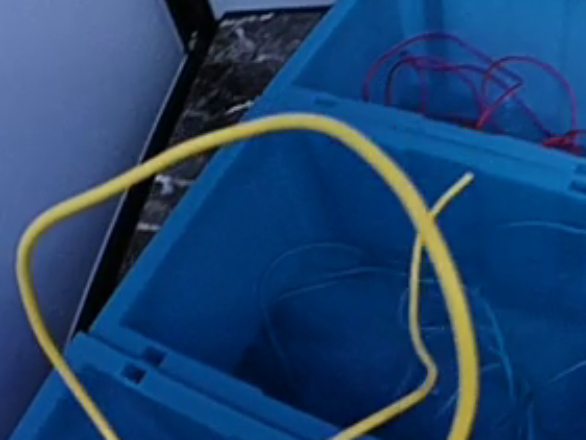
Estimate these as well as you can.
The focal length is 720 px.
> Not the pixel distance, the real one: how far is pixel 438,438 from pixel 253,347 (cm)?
about 11.9 centimeters
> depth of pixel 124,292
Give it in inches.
about 12.3 inches
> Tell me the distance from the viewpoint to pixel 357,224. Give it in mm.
about 394 millimeters
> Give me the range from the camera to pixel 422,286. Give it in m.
about 0.402 meters
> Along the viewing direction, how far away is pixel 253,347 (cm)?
about 40.6 centimeters
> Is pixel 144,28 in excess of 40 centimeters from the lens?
yes
